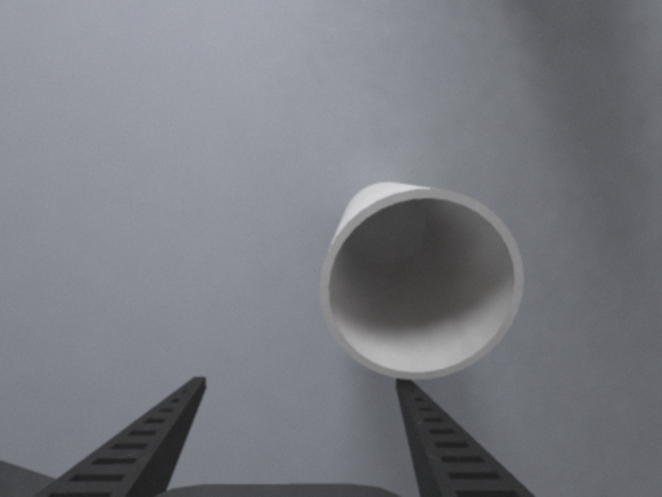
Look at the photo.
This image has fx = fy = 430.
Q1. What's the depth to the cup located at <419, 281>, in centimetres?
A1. 21.3 cm.

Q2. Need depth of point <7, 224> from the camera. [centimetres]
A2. Approximately 23.9 cm.

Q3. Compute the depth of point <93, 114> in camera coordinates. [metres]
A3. About 0.223 m from the camera.

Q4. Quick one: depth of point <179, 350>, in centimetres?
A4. About 26.0 cm from the camera.

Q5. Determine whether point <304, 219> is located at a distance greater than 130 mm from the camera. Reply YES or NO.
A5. YES.

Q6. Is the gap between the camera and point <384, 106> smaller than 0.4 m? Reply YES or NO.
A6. YES.

